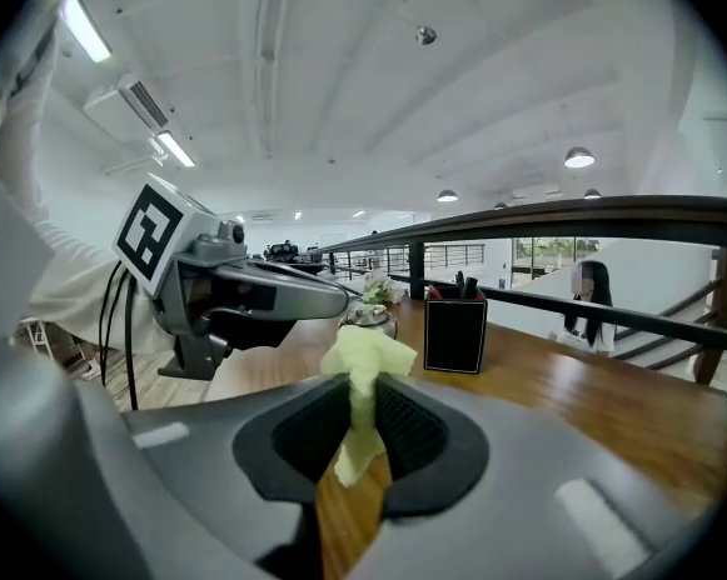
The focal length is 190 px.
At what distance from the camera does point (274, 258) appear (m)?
3.05 m
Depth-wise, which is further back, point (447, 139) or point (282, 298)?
Point (447, 139)
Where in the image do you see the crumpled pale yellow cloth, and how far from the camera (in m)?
(360, 385), 0.10 m
